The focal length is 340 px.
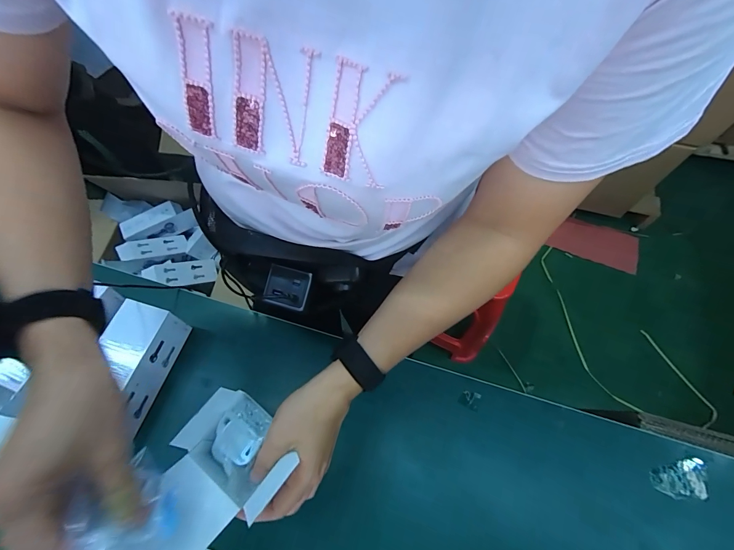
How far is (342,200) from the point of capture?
203 millimetres

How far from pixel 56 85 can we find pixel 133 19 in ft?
0.621

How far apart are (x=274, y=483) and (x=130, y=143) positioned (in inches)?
38.76

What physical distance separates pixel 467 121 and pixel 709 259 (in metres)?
2.488

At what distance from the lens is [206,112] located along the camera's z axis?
17.8 cm

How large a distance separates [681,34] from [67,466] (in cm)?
38.5

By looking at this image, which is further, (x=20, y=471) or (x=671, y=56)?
(x=20, y=471)

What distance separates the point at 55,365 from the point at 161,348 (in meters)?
0.269

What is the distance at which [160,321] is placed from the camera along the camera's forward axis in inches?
17.99

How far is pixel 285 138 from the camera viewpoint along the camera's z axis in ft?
0.606

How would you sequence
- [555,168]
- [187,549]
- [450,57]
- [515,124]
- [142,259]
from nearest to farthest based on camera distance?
[450,57] < [515,124] < [555,168] < [187,549] < [142,259]

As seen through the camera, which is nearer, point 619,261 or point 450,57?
point 450,57

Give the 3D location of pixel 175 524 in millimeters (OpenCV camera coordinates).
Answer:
(-146, 190, 254)

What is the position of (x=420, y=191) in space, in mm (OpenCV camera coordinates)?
(30, -47, 195)

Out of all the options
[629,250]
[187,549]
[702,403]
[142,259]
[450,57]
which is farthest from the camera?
[629,250]

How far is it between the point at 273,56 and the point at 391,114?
0.063 meters

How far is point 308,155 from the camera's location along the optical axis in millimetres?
186

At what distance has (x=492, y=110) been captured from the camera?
0.164m

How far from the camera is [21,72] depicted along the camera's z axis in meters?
0.255

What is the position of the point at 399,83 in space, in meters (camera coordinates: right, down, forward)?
(0.014, -0.085, 0.154)

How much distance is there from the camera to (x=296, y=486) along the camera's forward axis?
293 millimetres

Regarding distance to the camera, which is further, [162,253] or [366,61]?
[162,253]

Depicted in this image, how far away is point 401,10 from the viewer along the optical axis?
0.143m
